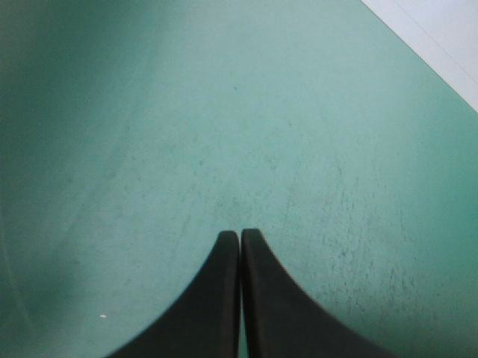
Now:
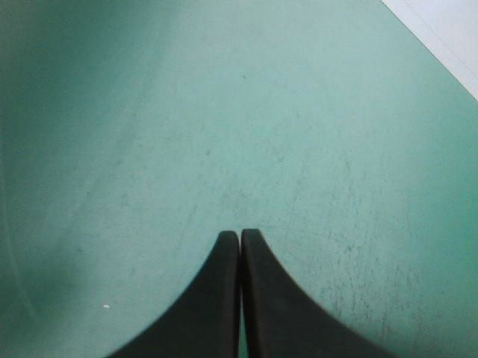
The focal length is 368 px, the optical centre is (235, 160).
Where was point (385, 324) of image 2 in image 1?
[381, 327]
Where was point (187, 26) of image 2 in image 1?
[178, 40]
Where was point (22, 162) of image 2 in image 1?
[19, 177]
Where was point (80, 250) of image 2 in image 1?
[76, 261]
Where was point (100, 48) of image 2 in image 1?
[93, 64]
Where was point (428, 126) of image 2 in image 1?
[419, 130]
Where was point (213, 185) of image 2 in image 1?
[206, 194]
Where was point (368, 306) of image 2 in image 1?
[363, 310]
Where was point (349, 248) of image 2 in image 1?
[343, 253]
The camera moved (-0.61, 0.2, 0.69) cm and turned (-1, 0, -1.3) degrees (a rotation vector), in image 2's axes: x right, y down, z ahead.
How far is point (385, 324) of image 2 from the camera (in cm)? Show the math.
Same point in image 1: (381, 327)
Lens distortion: small
With the camera's turn undone = (381, 327) rotated by (1, 0, 1.3) degrees = (376, 323)
Shift in x = 376 - 385 = -9 px, too small to triangulate
Estimated depth ≈ 36.4 cm
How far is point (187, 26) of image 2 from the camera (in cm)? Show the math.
Same point in image 1: (178, 40)
Lens distortion: small
With the camera's turn undone = (178, 40) rotated by (1, 0, 1.3) degrees = (180, 32)
Shift in x = 180 - 187 = -7 px, too small to triangulate
Estimated depth ≈ 31.7 cm
